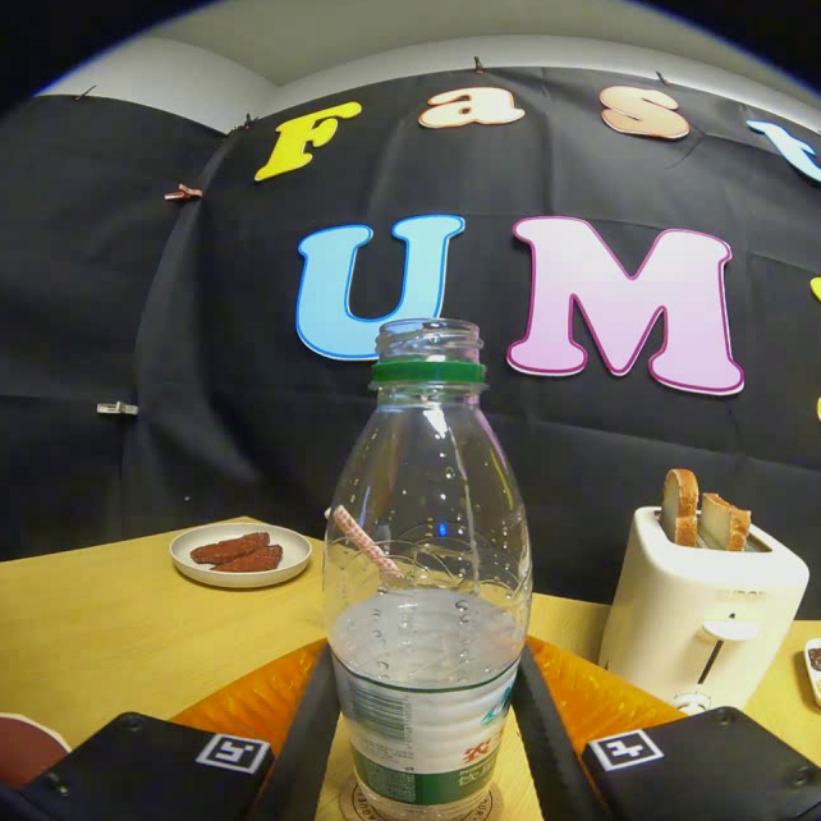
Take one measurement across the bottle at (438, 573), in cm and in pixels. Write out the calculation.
True size ≈ 5.4 cm
Opposite edges: (324, 573), (531, 573)
Size in pixels = 531 - 324 = 207 px
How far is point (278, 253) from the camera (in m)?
0.71
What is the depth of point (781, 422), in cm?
40.3
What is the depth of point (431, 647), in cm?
9.6
